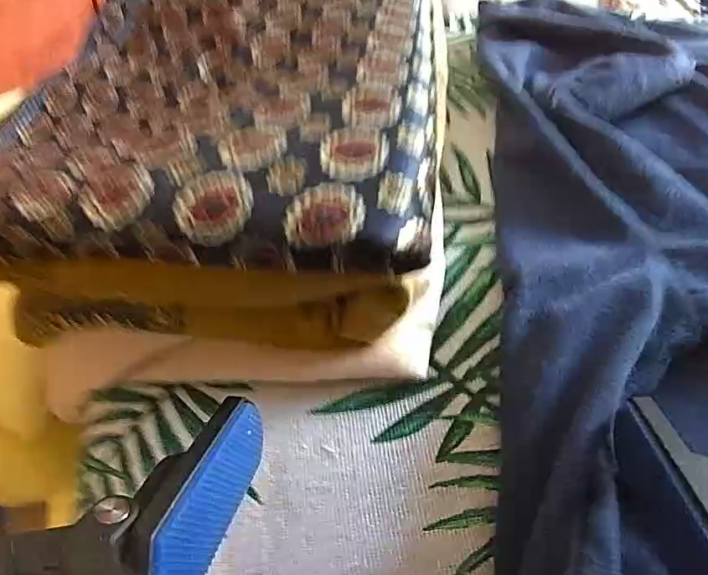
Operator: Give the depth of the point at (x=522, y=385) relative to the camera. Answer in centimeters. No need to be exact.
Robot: 12
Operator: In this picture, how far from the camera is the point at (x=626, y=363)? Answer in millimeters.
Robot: 113
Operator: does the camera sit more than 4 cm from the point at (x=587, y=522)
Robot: yep
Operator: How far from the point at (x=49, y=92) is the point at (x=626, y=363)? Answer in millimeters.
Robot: 235
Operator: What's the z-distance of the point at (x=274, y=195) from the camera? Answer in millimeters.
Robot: 110
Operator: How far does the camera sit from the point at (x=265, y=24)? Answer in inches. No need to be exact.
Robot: 7
